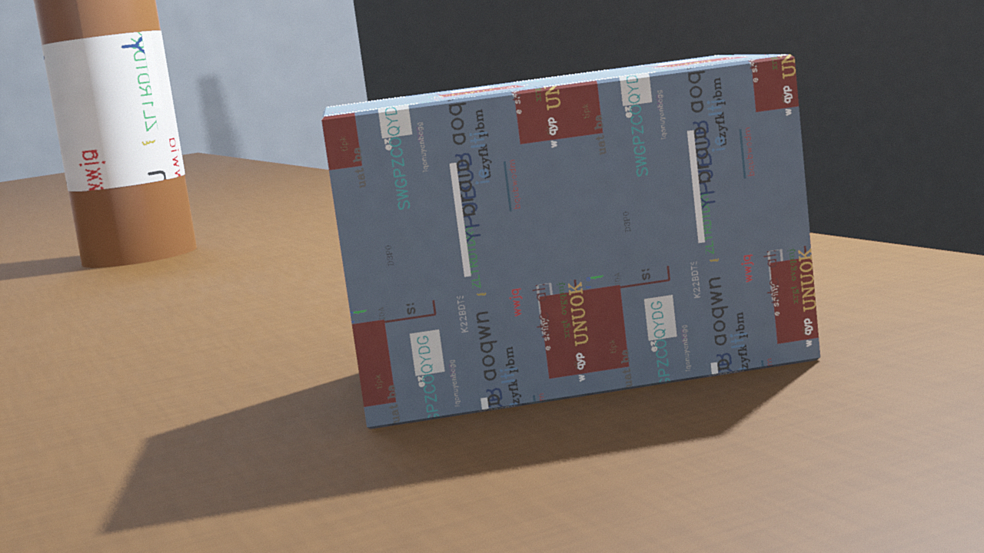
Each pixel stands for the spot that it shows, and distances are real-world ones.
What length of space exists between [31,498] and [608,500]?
0.136 meters

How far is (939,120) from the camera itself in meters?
0.773

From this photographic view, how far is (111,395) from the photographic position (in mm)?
400

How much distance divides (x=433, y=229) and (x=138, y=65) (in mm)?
405

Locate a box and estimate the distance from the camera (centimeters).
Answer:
(573, 235), 32.6 centimeters

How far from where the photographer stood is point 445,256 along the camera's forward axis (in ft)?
1.062

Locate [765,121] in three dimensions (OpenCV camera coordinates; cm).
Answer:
(6.6, -3.8, 32.7)

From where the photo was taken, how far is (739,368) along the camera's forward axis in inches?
13.24

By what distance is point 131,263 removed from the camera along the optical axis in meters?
0.688

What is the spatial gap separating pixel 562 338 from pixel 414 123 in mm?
63

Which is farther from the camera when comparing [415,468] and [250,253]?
[250,253]

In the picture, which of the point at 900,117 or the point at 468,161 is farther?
the point at 900,117

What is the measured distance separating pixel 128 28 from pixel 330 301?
9.61 inches

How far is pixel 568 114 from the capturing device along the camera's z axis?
32.1cm

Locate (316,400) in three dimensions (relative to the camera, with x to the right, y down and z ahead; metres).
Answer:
(-0.047, 0.033, 0.364)

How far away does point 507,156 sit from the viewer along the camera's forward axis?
0.321 m

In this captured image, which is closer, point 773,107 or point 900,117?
point 773,107

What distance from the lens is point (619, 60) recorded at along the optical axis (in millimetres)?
1104
